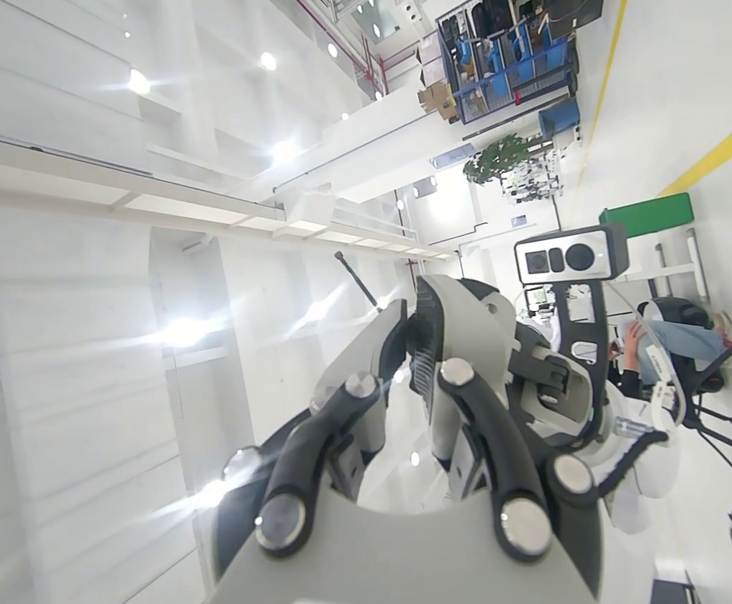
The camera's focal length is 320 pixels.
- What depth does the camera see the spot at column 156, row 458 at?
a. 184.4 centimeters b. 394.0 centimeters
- b. 394.0 centimeters
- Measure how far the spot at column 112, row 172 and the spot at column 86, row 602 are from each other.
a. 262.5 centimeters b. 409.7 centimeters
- b. 409.7 centimeters
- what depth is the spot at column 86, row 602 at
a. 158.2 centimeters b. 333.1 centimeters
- b. 333.1 centimeters
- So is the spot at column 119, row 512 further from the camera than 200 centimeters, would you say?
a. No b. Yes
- b. Yes
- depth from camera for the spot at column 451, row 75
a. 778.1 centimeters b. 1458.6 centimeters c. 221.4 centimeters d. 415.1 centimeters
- d. 415.1 centimeters
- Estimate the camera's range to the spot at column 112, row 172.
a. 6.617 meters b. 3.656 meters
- b. 3.656 meters
